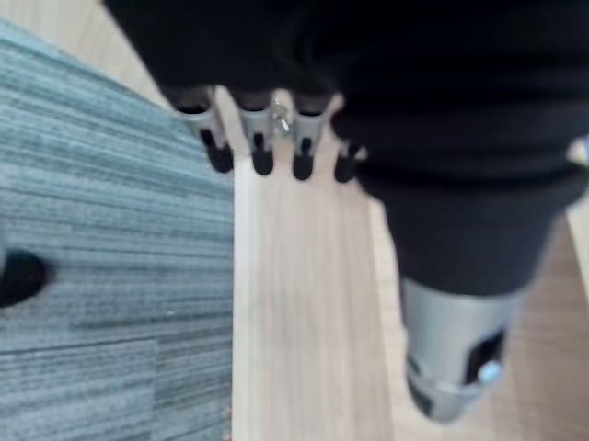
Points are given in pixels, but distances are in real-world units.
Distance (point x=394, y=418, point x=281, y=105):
659mm
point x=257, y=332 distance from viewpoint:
432mm
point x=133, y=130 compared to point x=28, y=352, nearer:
Point x=28, y=352
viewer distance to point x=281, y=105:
373mm
